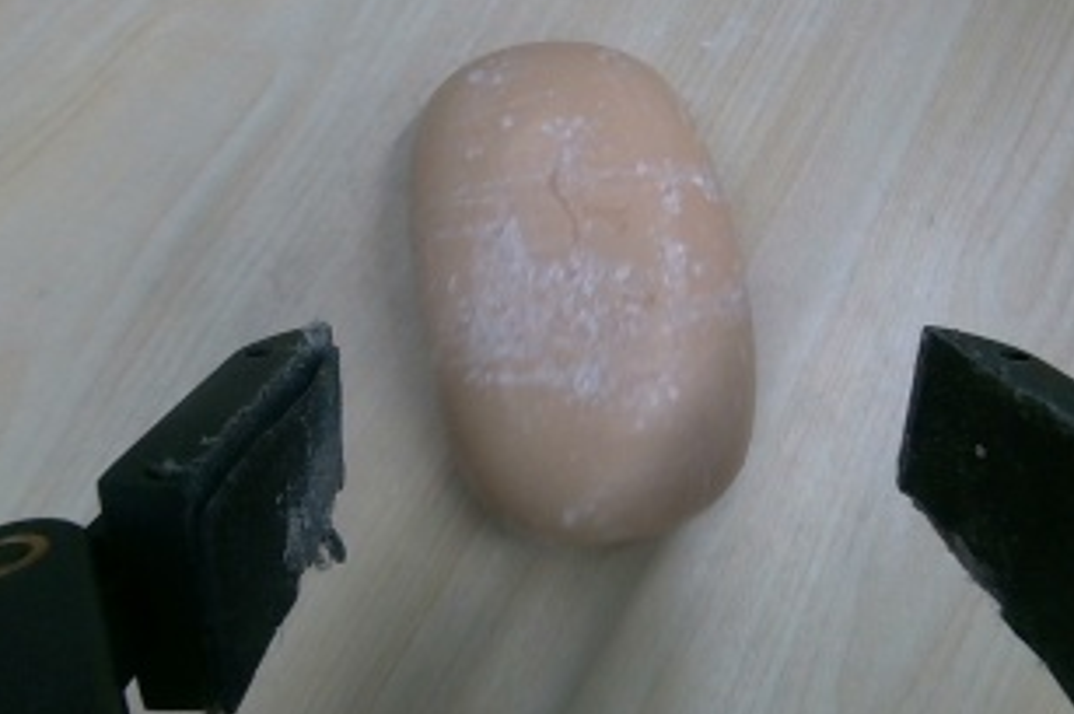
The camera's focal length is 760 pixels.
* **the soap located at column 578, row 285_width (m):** 0.056
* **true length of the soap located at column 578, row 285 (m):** 0.092
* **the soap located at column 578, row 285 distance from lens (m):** 0.127
